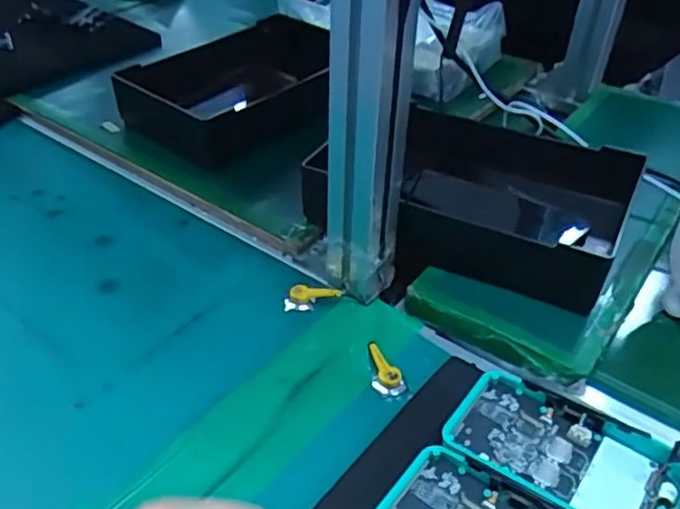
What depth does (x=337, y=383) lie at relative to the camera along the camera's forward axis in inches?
17.90

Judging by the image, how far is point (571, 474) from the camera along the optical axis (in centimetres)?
38.3

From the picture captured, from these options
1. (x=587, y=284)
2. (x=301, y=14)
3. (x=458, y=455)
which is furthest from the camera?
(x=301, y=14)

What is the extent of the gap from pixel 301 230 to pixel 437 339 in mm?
157

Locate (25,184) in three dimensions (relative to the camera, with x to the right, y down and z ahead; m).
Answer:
(-0.316, -0.070, 0.629)

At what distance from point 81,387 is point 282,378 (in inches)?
5.75

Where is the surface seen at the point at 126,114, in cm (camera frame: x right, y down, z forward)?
(-23.7, -15.5, 70.6)

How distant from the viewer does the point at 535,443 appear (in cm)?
39.9

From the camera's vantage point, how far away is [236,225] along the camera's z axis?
1.900 feet

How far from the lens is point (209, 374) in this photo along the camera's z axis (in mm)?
458

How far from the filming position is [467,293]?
0.510 m

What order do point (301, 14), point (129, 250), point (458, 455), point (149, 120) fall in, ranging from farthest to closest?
point (301, 14) > point (149, 120) > point (129, 250) > point (458, 455)

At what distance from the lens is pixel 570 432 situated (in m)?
0.403

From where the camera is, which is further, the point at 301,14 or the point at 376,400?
the point at 301,14

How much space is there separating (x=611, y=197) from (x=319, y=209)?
0.900ft

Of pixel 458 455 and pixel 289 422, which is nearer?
pixel 458 455

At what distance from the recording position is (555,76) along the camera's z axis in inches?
32.04

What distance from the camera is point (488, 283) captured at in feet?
1.697

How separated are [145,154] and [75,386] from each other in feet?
0.966

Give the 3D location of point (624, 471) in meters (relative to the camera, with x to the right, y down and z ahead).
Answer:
(0.172, 0.132, 0.386)

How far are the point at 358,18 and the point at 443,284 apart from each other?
218mm

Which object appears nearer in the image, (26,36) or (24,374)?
(24,374)

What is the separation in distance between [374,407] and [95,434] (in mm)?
190
